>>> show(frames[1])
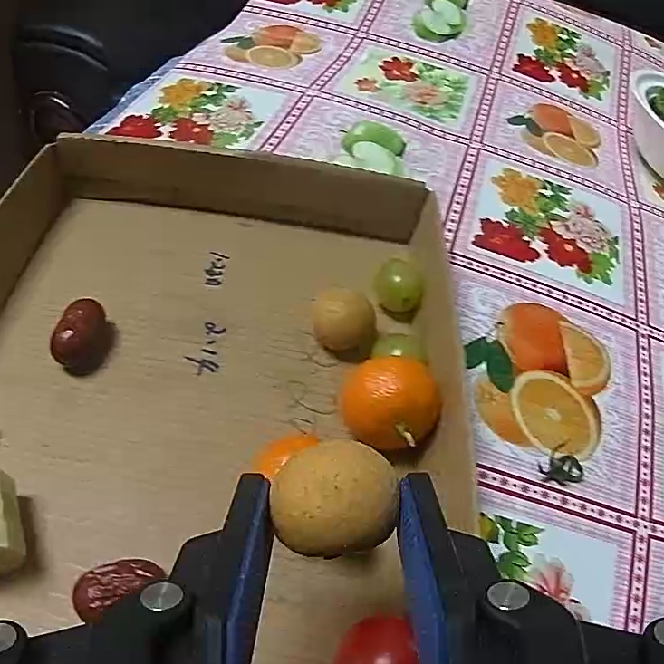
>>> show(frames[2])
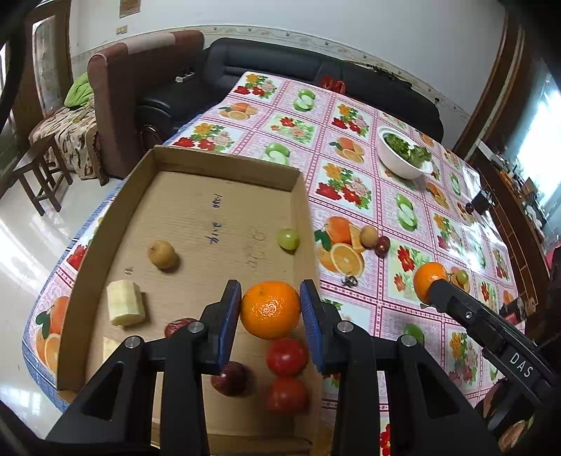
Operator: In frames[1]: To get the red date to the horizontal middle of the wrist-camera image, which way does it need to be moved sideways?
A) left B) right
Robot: B) right
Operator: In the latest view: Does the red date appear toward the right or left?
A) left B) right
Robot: B) right
